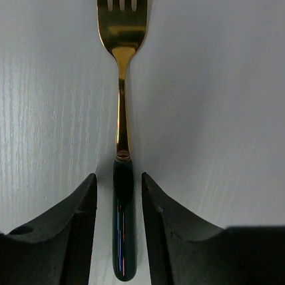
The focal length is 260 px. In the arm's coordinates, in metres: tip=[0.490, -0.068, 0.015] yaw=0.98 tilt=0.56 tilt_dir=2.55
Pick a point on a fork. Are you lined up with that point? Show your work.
Fork: pixel (122, 51)
Spot straight below the gripper: (118, 174)
Offset right in the image ≈ 0.004 m
Offset up in the image ≈ 0.066 m
Image right, in the arm's axes = (cos(yaw), sin(yaw)) = (cos(0.98), sin(0.98)) = (0.557, 0.830)
Image up, in the arm's axes = (-sin(yaw), cos(yaw)) = (-0.830, 0.557)
Move = offset right · image right + offset up · image up = 0.004 · (0.557, 0.830) + 0.066 · (-0.830, 0.557) = (-0.053, 0.040) m
New position = tip + move = (0.490, -0.068) + (-0.053, 0.040) = (0.437, -0.028) m
Length of the move = √((-0.053)² + 0.040²) = 0.066 m
Lined up (within 0.02 m)? 0.066 ≥ 0.02, so no
